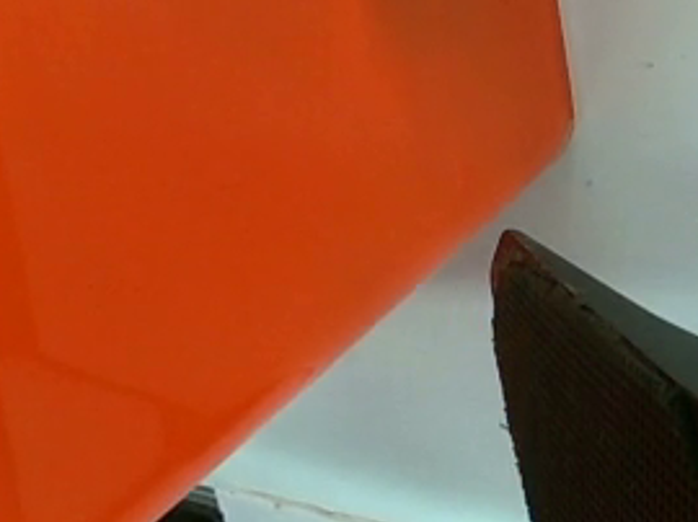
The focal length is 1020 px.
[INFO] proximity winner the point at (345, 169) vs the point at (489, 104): point at (345, 169)
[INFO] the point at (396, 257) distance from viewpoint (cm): 31.7
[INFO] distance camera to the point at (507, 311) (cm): 14.4
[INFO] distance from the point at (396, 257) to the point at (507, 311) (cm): 17.4
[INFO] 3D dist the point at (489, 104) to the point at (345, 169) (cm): 8.9
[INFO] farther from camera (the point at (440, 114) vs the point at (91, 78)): point at (440, 114)
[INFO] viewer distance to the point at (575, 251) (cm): 44.8
